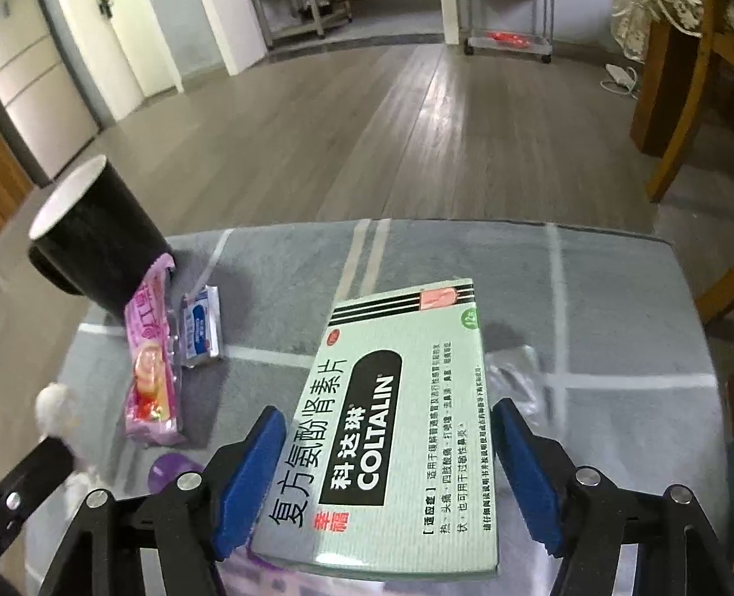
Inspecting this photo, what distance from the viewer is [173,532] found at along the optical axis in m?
0.05

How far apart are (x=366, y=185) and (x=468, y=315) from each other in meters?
0.57

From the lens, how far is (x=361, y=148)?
746 mm

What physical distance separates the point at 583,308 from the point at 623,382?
50mm

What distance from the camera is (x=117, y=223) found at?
0.634ft

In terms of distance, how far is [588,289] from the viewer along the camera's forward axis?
18.2 centimetres

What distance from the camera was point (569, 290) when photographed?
18.5 centimetres

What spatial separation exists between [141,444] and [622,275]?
1.082 feet

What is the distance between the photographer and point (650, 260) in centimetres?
18.3

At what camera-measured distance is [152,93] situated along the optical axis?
1.97m

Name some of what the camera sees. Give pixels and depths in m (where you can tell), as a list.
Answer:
- foil blister pack [520,382]: 0.162 m
- purple bottle [173,469]
- green Coltalin medicine box [400,427]: 0.105 m
- small blue-and-white packet [203,332]: 0.210 m

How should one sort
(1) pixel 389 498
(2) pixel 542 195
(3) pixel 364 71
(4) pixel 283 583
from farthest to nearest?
1. (3) pixel 364 71
2. (2) pixel 542 195
3. (4) pixel 283 583
4. (1) pixel 389 498

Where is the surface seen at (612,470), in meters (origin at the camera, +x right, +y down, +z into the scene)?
(0.118, 0.082, 0.124)

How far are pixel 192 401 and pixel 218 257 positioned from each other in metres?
0.12

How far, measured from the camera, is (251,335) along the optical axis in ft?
0.70

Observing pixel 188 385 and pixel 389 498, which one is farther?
pixel 188 385

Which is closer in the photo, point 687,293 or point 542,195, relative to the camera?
point 687,293

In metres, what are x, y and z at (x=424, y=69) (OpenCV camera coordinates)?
(0.182, -0.795, 1.016)
